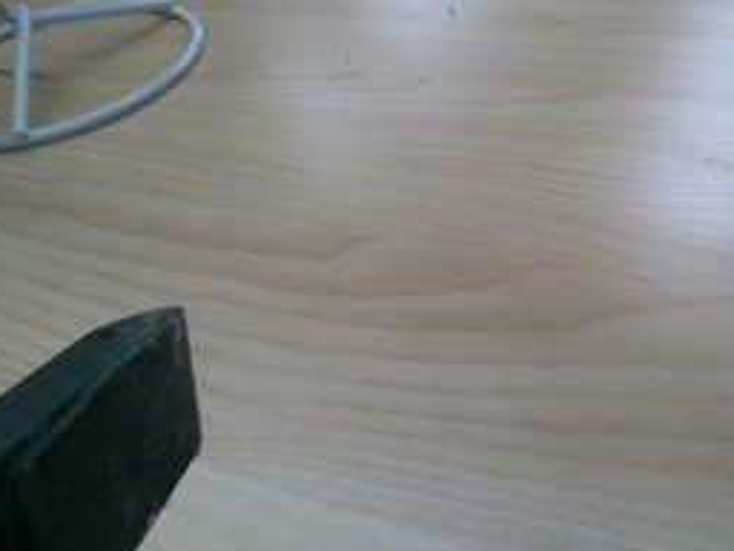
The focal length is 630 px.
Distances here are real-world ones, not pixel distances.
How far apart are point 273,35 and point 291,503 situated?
0.804 feet

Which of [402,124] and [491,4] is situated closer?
[402,124]

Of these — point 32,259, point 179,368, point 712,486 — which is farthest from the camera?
point 32,259

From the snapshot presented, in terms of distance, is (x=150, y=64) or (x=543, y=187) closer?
(x=543, y=187)

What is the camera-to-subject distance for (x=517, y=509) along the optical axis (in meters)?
0.14

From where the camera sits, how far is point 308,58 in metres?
0.30

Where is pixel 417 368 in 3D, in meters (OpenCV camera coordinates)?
(0.014, 0.025, 0.168)

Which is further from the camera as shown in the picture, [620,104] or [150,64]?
[150,64]

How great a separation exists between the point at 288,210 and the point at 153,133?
0.286 ft

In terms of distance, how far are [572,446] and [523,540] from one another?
26 millimetres

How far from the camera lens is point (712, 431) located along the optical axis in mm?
139

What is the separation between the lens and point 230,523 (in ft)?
0.49

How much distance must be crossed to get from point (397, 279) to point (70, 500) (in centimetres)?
13.4

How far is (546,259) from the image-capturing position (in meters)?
0.19

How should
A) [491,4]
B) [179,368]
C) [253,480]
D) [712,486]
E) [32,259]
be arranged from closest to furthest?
[179,368] < [712,486] < [253,480] < [32,259] < [491,4]

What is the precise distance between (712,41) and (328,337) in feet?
0.70

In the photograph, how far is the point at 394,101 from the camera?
10.28 inches

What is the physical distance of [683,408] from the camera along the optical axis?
14.4 centimetres

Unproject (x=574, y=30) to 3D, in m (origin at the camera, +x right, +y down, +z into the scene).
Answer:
(0.096, -0.113, 0.279)

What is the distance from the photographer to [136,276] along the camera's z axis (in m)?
0.21

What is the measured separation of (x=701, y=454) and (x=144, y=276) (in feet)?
0.57

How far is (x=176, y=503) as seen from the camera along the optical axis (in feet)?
0.51

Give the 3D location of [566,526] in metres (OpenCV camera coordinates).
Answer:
(0.044, 0.056, 0.132)
